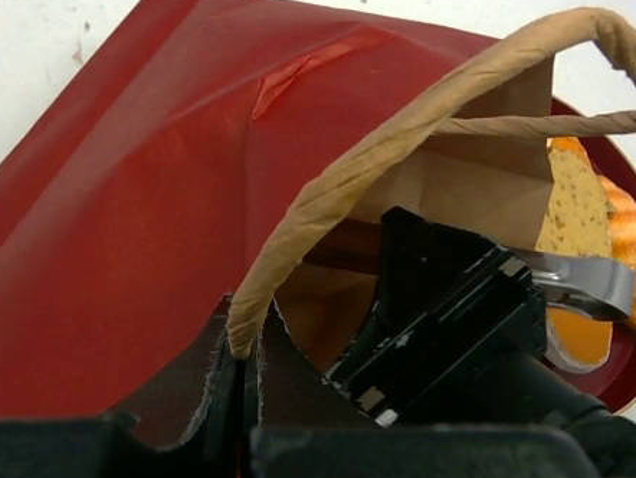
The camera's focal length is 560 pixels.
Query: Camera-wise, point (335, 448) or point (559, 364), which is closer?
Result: Point (335, 448).
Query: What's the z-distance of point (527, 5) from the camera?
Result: 0.587 meters.
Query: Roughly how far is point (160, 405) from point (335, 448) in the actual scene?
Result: 0.051 meters.
